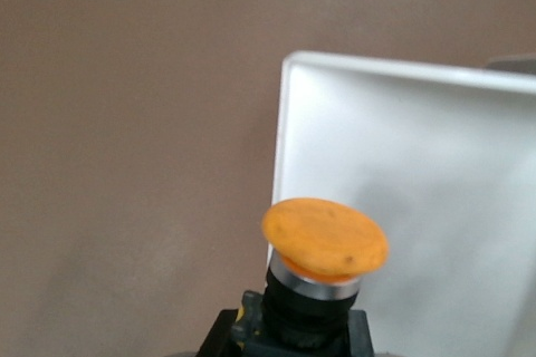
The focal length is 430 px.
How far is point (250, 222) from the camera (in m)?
0.49
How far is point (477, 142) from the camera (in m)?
0.21
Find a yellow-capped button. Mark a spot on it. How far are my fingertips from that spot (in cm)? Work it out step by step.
Where the fingertips would meet: at (294, 336), depth ~ 16.4 cm
Yellow-capped button: at (326, 241), depth ~ 12.6 cm
Ahead = object depth - fingertip depth = 12.6 - 16.4 = -3.8 cm
Right of the fingertips ~ 1.2 cm
Down from the fingertips ~ -4.2 cm
Straight-line distance = sqrt(ahead**2 + right**2 + down**2) = sqrt((-3.8)**2 + 1.2**2 + (-4.2)**2) = 5.8 cm
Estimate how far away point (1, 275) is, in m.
0.55
